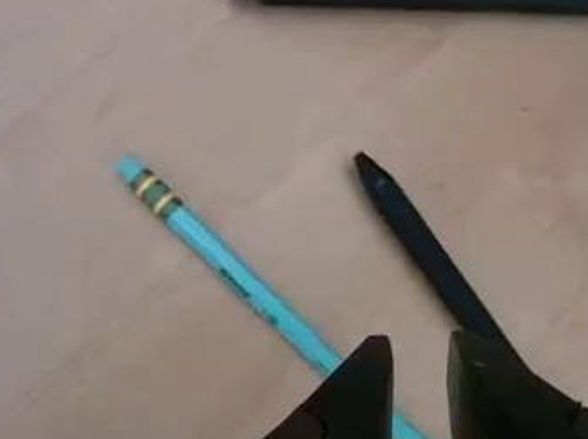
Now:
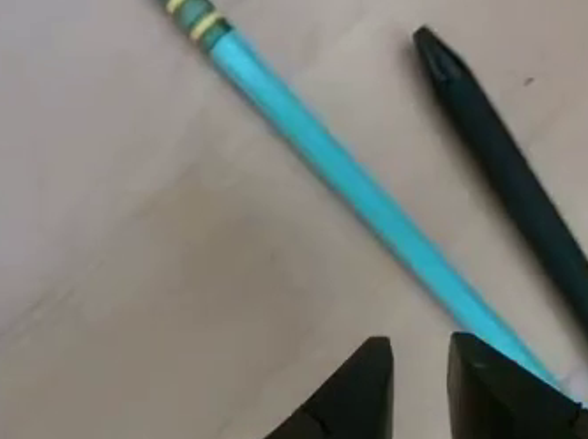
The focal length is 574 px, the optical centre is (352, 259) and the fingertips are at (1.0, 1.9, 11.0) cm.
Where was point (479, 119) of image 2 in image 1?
[401, 212]
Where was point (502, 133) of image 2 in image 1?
[419, 221]
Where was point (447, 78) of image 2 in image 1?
[378, 186]
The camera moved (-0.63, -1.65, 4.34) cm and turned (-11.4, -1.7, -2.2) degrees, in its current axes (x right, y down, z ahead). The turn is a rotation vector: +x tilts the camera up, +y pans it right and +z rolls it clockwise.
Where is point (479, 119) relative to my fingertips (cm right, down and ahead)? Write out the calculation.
Same point in image 1: (401, 212)
Lens distortion: small
Corrected for the turn = (401, 212) rotated by (11.4, 1.7, 2.2) degrees = (424, 96)
Shift in x = 424 − 479 = -55 px
Pixels from centre = 424 − 352 = 72 px
Depth = (focal length × move right − pixels from centre × move ahead) / shift = (574 × (-0.63) − 72 × 4.34) / (-55) = (-361.62 − 312.48) / (-55) = -674.1 / (-55) = 12.3 cm
Right of the camera = (x − centre x) × depth / focal length = (479 − 352) × 12.3 / 574 = 2.7 cm
Down from the camera = (y − centre y) × depth / focal length = (119 − 259) × 12.3 / 574 = -3.0 cm
Offset = (right, down, depth) − fingertips = (2.7, -3.0, 12.3) − (1.0, 1.9, 11.0) = (1.7, -4.9, 1.3) cm
Is that point where the fingertips would close? no
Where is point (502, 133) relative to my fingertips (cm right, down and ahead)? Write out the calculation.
Same point in image 1: (419, 221)
Lens distortion: small
Corrected for the turn = (419, 221) rotated by (11.4, 1.7, 2.2) degrees = (443, 106)
Shift in x = 443 − 502 = -59 px
Pixels from centre = 443 − 352 = 91 px
Depth = (focal length × move right − pixels from centre × move ahead) / shift = (574 × (-0.63) − 91 × 4.34) / (-59) = (-361.62 − 394.94) / (-59) = -756.56 / (-59) = 12.8 cm
Right of the camera = (x − centre x) × depth / focal length = (502 − 352) × 12.8 / 574 = 3.3 cm
Down from the camera = (y − centre y) × depth / focal length = (133 − 259) × 12.8 / 574 = -2.8 cm
Offset = (right, down, depth) − fingertips = (3.3, -2.8, 12.8) − (1.0, 1.9, 11.0) = (2.3, -4.7, 1.8) cm
Is that point where the fingertips would close? no
